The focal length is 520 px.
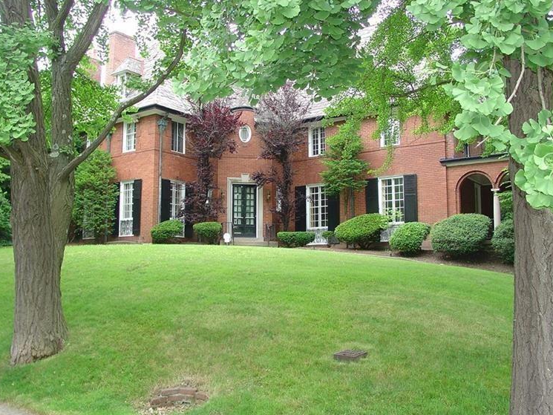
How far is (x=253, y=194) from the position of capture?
2192cm

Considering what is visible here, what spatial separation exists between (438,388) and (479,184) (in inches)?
630

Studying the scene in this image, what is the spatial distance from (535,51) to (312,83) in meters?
1.85

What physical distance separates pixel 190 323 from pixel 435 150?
43.3 feet

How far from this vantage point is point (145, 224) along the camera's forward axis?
1991cm

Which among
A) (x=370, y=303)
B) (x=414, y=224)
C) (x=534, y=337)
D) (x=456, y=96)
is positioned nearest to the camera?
(x=456, y=96)

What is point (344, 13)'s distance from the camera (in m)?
4.16

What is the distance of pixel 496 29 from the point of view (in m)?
2.84

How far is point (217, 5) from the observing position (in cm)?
451

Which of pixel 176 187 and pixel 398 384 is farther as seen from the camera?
pixel 176 187

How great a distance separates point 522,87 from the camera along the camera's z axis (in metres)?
3.76

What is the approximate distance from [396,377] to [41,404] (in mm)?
3792

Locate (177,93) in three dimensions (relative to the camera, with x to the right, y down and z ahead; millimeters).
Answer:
(-780, -904, 4093)

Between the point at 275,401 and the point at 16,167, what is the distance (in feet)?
15.5

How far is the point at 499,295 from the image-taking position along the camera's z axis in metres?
9.37

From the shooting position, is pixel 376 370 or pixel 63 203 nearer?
pixel 376 370

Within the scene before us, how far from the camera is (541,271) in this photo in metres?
3.63

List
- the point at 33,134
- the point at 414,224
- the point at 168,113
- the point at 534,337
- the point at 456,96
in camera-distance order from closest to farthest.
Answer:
the point at 456,96
the point at 534,337
the point at 33,134
the point at 414,224
the point at 168,113

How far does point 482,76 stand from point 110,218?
63.8 feet

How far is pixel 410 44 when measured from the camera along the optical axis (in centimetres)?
857

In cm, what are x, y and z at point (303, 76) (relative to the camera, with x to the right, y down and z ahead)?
(24, -112, 445)

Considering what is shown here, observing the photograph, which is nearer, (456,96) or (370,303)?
(456,96)

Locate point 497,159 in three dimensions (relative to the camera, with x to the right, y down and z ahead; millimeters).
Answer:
(6970, -1497, 16219)
